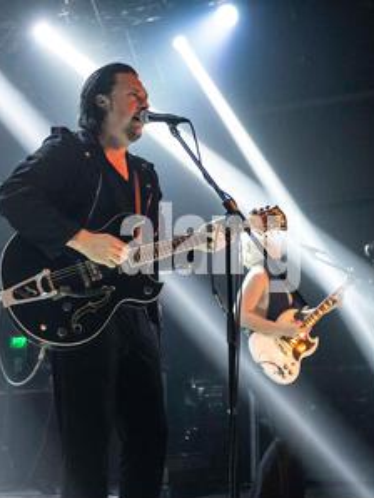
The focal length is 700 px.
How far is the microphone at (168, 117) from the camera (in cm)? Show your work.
Edges: (142, 116), (189, 119)
Physical span across the view ≈ 17.8 cm
Span in the image = √((189 - 142)² + (119 - 116)²) = 47 px
Distance = focal length · physical span / span in the image = 700 · 17.8 / 47 = 265.1 cm
